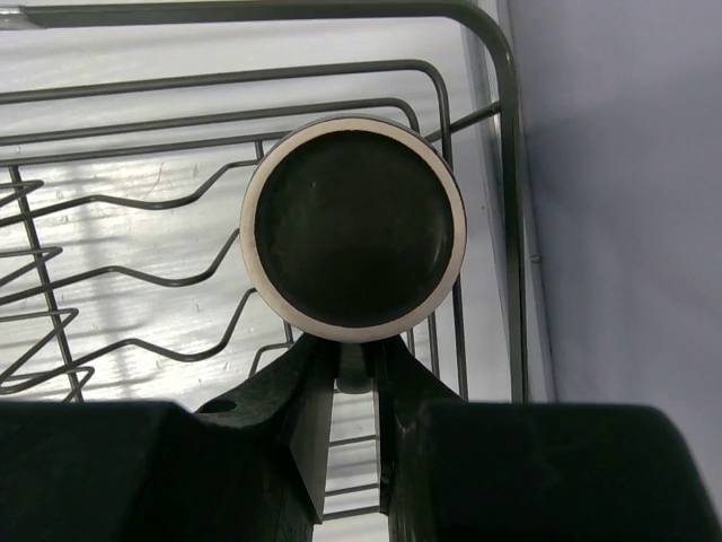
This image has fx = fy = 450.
**Tell me the width of the small dark brown cup in the real world.**
Roughly 4.9 cm.

**depth of the small dark brown cup**
Roughly 9.9 cm.

